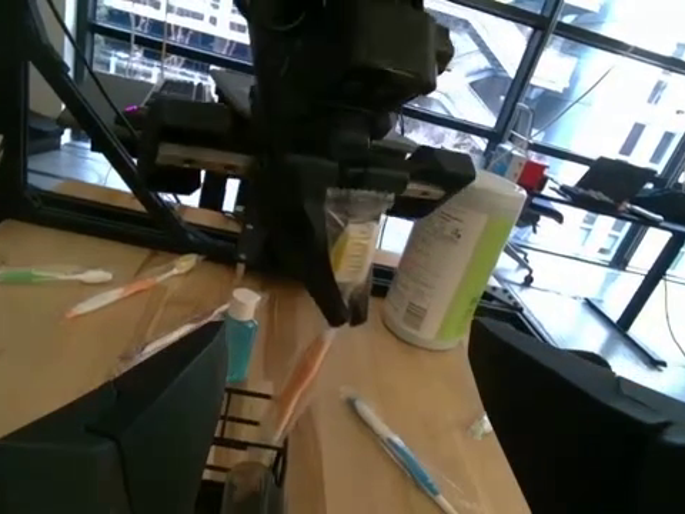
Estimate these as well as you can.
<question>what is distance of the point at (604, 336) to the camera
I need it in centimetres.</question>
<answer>The distance from the camera to the point at (604, 336) is 304.0 cm.</answer>
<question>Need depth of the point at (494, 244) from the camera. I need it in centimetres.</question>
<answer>The point at (494, 244) has a depth from the camera of 53.1 cm.</answer>
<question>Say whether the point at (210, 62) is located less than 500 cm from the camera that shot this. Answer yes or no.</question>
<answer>Yes</answer>
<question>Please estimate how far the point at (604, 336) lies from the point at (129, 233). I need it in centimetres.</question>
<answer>The real-world distance between the point at (604, 336) and the point at (129, 233) is approximately 317.8 cm.</answer>
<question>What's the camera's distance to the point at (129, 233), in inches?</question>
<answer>The point at (129, 233) appears at a camera distance of 23.3 in.</answer>
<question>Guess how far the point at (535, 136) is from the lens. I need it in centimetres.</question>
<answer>The camera is separated from the point at (535, 136) by 377.3 cm.</answer>
